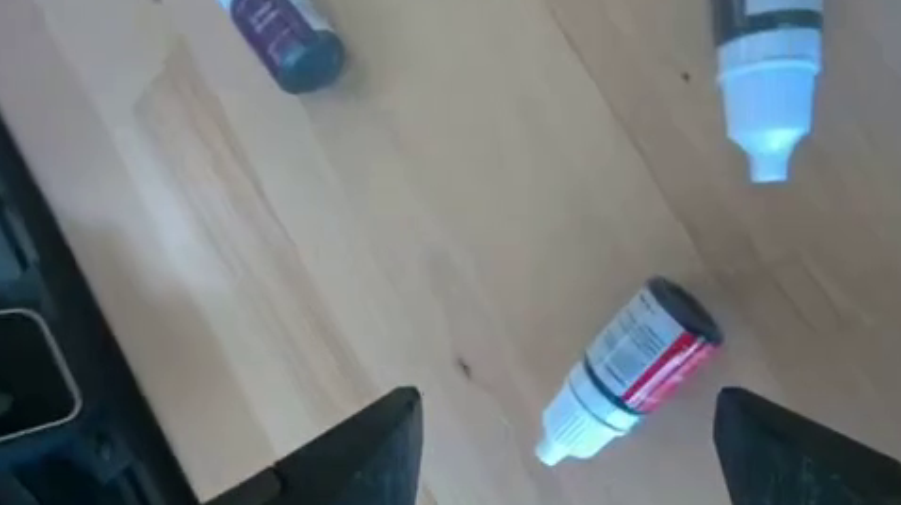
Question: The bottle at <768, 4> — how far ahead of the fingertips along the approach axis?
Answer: about 1.5 cm

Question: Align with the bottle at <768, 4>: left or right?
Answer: right

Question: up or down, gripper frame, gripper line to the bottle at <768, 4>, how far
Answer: up 6.7 cm

